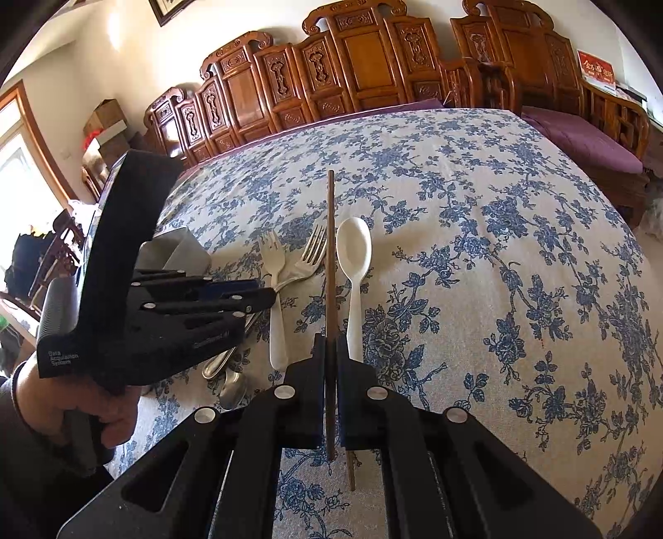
Point x=286, y=97 lies at a distance from the brown chopstick @ x=330, y=257 of about 133.1 centimeters.
Seen from the camera, the brown chopstick @ x=330, y=257 lies at a depth of 16.7 centimeters.
Measured point to point, point x=300, y=450 and point x=405, y=329 are 10.9 centimeters apart.
The distance separating point x=373, y=306 and point x=315, y=368 is roughly 10.7 centimeters.
Point x=502, y=178 has a depth from the camera of 24.8 centimeters.
The Euclidean distance from point x=502, y=178 to point x=436, y=312 measures 21.9 centimeters.
Along the camera's viewing axis, point x=436, y=312 is 17.3 centimeters out.
